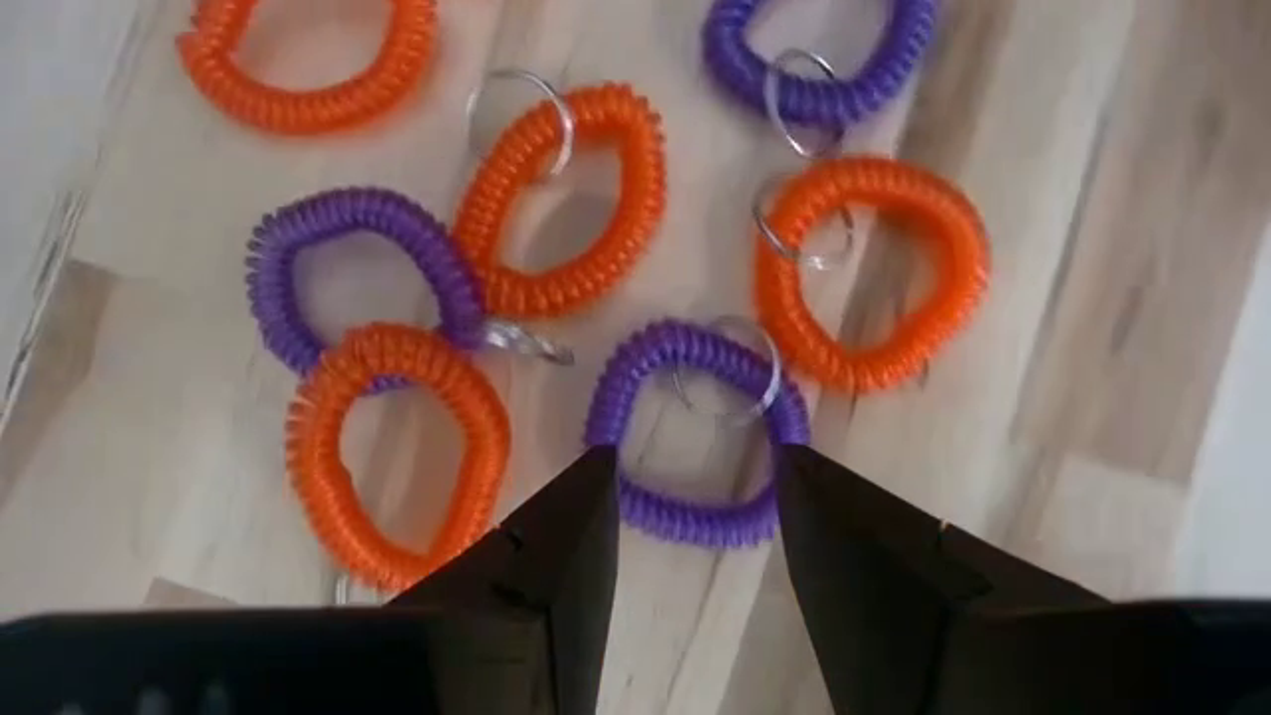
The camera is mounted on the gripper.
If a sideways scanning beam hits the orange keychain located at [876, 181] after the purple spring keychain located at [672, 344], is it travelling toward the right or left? Right.
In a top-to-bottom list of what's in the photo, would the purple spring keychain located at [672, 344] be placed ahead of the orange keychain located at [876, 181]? No.
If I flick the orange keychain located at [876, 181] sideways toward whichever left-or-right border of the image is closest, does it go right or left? Right.
